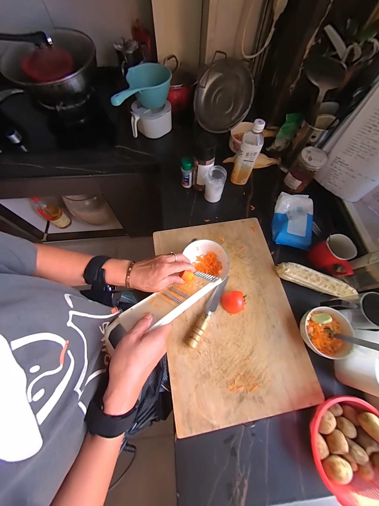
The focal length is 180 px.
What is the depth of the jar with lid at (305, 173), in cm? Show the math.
Edges: (319, 148), (285, 191)
Actual size ≈ 18.5 cm
Size in the image = √((319 − 285)² + (191 − 148)²) = 55 px
Distance from the camera = focal length × actual size / size in the image = 180 × 18.5 / 55 = 60.5 cm
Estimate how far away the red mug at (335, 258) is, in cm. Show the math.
Edges: (307, 253), (357, 253)
Actual size ≈ 14.0 cm
Size in the image = 357 − 307 = 50 px
Distance from the camera = focal length × actual size / size in the image = 180 × 14.0 / 50 = 50.4 cm
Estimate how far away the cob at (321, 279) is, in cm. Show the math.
Edges: (276, 266), (357, 295)
Actual size ≈ 24.2 cm
Size in the image = √((357 − 276)² + (295 − 266)²) = 86 px
Distance from the camera = focal length × actual size / size in the image = 180 × 24.2 / 86 = 50.7 cm
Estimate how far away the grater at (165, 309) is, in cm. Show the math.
Edges: (104, 339), (221, 278)
Actual size ≈ 26.1 cm
Size in the image = √((221 − 104)² + (339 − 278)²) = 132 px
Distance from the camera = focal length × actual size / size in the image = 180 × 26.1 / 132 = 35.6 cm
